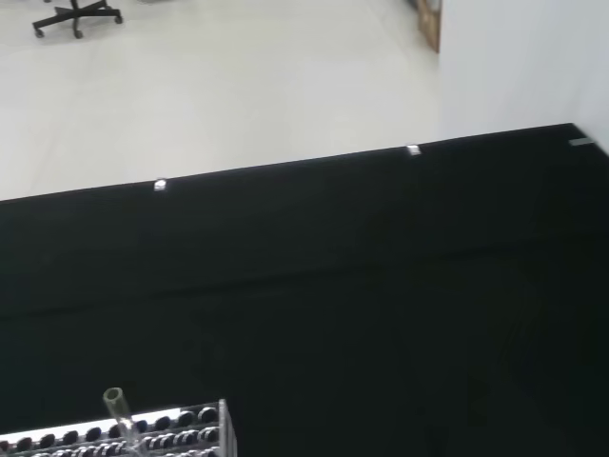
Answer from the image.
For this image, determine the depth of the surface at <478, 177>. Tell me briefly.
Estimated at 1.06 metres.

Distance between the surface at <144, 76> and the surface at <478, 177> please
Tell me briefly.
Somewhere around 2.71 metres.

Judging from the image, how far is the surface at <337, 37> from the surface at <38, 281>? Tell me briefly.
Estimated: 3.07 metres.

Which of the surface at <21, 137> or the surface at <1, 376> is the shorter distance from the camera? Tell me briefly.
Going with the surface at <1, 376>.

